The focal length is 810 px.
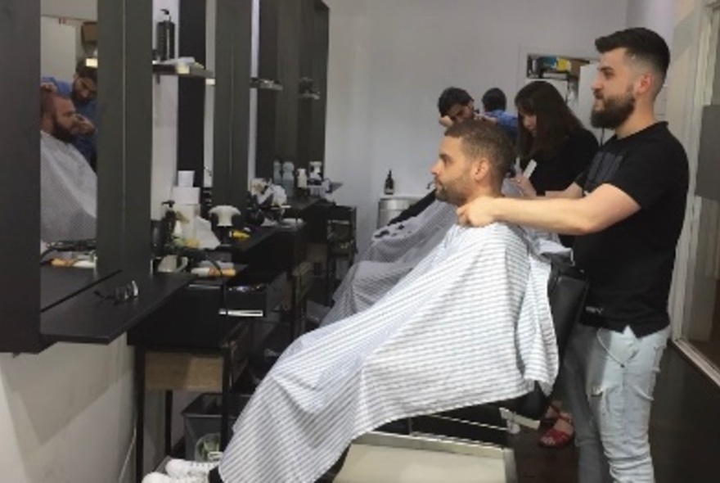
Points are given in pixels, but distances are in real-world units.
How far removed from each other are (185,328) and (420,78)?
4713mm

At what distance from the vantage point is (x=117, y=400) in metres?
2.40

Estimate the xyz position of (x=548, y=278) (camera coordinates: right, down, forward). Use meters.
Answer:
(0.47, 0.09, 2.04)

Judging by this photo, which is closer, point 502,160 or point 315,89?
point 502,160

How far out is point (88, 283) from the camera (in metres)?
2.08

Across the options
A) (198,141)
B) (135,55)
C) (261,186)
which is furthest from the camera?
(261,186)

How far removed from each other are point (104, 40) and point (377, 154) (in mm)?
4655

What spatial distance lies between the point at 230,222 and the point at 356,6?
12.3 feet

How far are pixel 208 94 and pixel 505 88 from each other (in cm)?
380

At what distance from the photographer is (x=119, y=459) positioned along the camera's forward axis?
2.48 m

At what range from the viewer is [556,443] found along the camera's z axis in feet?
10.9

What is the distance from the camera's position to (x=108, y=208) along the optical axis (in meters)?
2.30

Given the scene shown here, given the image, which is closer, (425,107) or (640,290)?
(640,290)

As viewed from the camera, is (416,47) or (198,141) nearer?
(198,141)

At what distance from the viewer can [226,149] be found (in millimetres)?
3713

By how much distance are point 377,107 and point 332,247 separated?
1956 millimetres

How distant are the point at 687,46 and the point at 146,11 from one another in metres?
3.68

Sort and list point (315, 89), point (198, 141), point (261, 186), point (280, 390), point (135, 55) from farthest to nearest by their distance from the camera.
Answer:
point (315, 89)
point (261, 186)
point (198, 141)
point (135, 55)
point (280, 390)

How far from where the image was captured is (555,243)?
2.58 metres

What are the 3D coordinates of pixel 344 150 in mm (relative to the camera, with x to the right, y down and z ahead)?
(-125, -755, 6688)

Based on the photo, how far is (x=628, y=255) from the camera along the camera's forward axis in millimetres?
2031

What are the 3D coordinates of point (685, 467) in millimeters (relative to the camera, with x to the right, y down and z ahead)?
(1259, 873, 3129)

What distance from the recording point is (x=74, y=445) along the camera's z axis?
2131 mm
